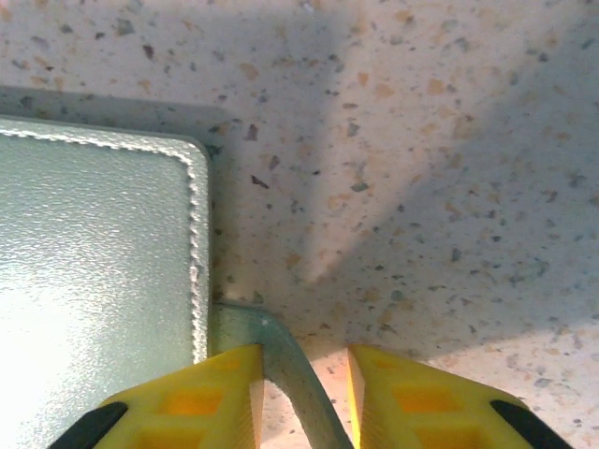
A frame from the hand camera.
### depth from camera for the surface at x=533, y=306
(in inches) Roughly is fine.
3 inches

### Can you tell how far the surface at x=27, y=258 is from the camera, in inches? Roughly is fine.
3 inches

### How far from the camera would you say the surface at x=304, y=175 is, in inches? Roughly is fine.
3 inches

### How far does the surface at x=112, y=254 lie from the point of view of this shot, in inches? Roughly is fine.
3 inches

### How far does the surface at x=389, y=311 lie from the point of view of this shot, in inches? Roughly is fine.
3 inches

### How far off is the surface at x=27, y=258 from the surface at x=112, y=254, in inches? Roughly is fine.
1 inch

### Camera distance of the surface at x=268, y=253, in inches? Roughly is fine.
3 inches

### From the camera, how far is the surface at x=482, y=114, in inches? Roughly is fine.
3 inches

